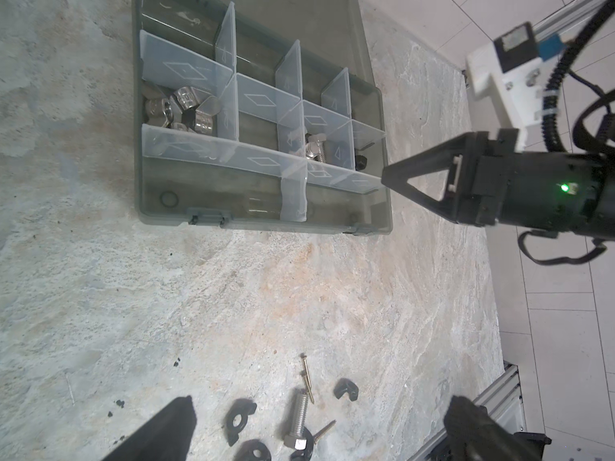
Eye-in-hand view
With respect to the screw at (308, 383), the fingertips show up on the right side of the frame.
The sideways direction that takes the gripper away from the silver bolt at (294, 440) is right.
